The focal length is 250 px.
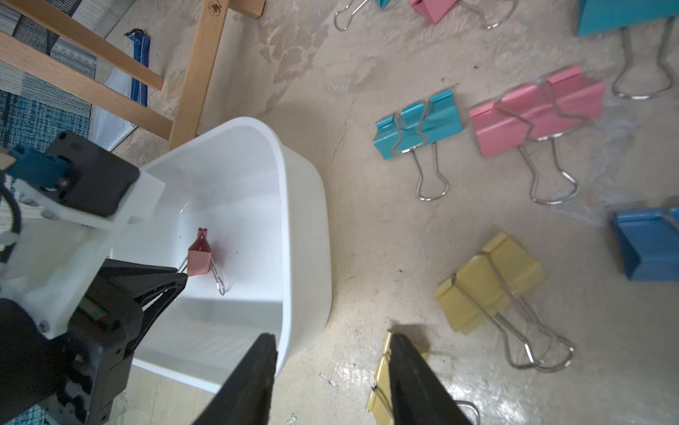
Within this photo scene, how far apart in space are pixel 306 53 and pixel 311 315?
211mm

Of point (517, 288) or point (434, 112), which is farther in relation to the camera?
point (434, 112)

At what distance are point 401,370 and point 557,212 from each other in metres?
0.12

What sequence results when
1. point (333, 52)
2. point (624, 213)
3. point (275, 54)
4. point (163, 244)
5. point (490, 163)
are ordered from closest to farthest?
point (624, 213) → point (490, 163) → point (333, 52) → point (275, 54) → point (163, 244)

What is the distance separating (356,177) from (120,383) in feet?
0.65

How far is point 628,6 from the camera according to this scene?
0.390 feet

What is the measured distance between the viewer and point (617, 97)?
127 millimetres

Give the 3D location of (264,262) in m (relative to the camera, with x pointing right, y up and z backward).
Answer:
(-0.070, -0.043, -0.234)

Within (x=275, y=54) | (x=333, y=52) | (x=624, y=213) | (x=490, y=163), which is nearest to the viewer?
(x=624, y=213)

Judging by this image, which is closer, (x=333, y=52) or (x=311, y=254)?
(x=311, y=254)

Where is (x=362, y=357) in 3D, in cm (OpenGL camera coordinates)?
(1.6, -9.5, -18.1)

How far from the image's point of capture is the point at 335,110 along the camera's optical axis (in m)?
0.21

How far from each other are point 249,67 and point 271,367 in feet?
0.93

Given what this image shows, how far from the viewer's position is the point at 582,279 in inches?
5.06

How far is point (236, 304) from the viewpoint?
0.807 ft

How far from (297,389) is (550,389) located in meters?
0.17

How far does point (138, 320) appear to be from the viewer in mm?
149

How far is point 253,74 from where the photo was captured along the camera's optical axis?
270 millimetres

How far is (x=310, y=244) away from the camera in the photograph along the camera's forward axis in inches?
6.44

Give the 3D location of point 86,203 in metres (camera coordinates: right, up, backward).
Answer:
(-0.133, 0.005, -0.128)

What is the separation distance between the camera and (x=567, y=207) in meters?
0.13

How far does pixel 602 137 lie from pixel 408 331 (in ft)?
0.47

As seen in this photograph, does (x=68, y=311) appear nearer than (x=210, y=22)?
Yes
